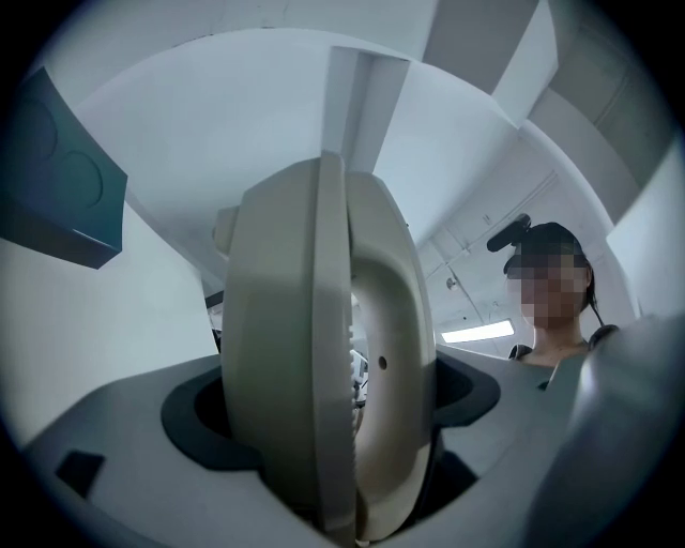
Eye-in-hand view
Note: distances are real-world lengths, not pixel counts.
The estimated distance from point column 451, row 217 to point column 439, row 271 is 83.2cm.
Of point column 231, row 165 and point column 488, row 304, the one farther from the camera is point column 488, row 304.
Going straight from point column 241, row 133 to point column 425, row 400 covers 63.7cm.
